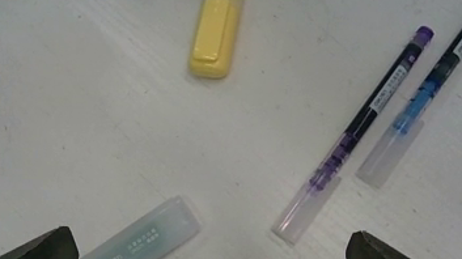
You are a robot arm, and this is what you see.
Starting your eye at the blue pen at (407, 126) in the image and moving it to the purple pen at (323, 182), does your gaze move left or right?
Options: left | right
left

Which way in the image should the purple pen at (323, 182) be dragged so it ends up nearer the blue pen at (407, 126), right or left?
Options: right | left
right

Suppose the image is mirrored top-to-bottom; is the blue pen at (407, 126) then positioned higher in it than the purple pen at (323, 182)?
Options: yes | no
no

